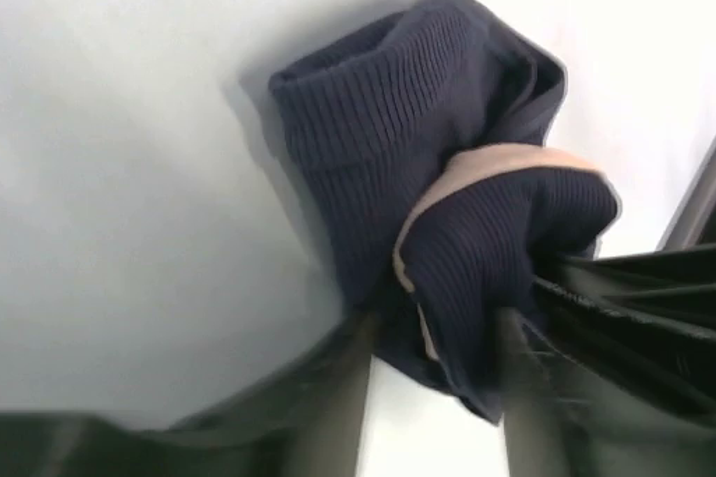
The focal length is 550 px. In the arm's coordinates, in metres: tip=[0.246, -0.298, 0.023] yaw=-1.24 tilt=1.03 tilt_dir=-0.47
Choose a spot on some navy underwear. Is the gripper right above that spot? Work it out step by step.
Navy underwear: at (431, 154)
Where the gripper would land: (429, 320)
Gap right in the picture ≈ 0.005 m
Gap up in the picture ≈ 0.045 m
Picture right, in the arm's axes = (cos(yaw), sin(yaw)) = (cos(-1.24), sin(-1.24)) = (0.325, -0.946)
Picture up, in the arm's axes = (-sin(yaw), cos(yaw)) = (0.946, 0.325)
Move = gap right × picture right + gap up × picture up = 0.005 × (0.325, -0.946) + 0.045 × (0.946, 0.325) = (0.044, 0.010) m
New position = tip + move = (0.246, -0.298) + (0.044, 0.010) = (0.290, -0.288) m
Distance to move = √(0.044² + 0.010²) = 0.045 m
Lined up (within 0.02 m)? 0.045 ≥ 0.02, so no
